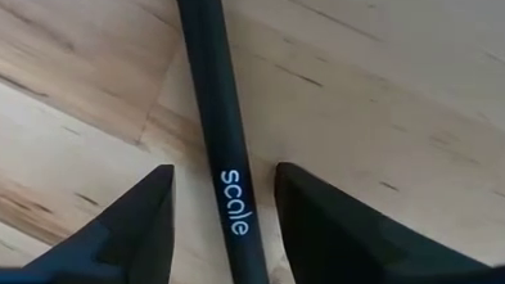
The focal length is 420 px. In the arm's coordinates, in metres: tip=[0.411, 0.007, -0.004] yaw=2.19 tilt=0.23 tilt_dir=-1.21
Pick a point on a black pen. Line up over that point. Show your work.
Black pen: at (217, 129)
Spot straight below the gripper: (233, 179)
Error right in the picture: about -0.003 m
Error up in the picture: about 0.016 m
Picture right, in the arm's axes = (cos(yaw), sin(yaw)) = (cos(2.19), sin(2.19)) = (-0.580, 0.814)
Picture up, in the arm's axes = (-sin(yaw), cos(yaw)) = (-0.814, -0.580)
Move = error right * picture right + error up * picture up = -0.003 * (-0.580, 0.814) + 0.016 * (-0.814, -0.580) = (-0.011, -0.012) m
New position = tip + move = (0.411, 0.007) + (-0.011, -0.012) = (0.400, -0.005) m
Length of the move = sqrt((-0.011)^2 + (-0.012)^2) = 0.016 m
Lined up to begin with (within 0.02 m)? 0.016 < 0.02, so yes
